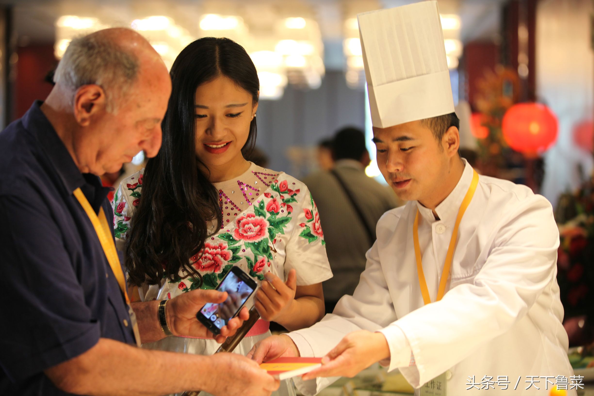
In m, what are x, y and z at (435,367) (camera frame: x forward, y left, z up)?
(1.34, -0.33, -0.40)

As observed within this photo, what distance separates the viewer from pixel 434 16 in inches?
61.1

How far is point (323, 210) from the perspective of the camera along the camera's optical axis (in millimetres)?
3131

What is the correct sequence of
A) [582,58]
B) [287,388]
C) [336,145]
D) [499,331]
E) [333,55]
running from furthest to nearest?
[333,55]
[582,58]
[336,145]
[287,388]
[499,331]

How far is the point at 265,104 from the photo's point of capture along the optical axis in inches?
516

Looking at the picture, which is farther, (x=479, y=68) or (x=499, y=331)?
(x=479, y=68)

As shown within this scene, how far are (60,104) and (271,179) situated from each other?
2.38 feet

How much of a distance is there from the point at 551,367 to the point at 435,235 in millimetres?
459

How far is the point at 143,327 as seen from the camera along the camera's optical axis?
1.47m

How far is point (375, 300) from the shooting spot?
5.60 feet

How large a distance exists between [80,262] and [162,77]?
0.40 meters

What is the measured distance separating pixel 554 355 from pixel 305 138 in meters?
11.8

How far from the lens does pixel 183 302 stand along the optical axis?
4.72 ft

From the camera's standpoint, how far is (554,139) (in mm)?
5109

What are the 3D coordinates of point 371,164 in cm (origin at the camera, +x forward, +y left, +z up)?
(724, -95, 43)

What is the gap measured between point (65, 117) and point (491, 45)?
381 inches

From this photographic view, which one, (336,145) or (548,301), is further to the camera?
(336,145)

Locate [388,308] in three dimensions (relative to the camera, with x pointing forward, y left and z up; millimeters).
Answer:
(1695, -273, -330)

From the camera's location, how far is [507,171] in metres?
6.21

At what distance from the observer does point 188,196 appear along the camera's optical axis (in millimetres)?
1570

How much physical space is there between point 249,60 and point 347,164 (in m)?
1.91

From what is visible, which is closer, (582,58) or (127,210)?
(127,210)

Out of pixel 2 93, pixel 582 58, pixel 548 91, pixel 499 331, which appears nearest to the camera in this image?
pixel 499 331
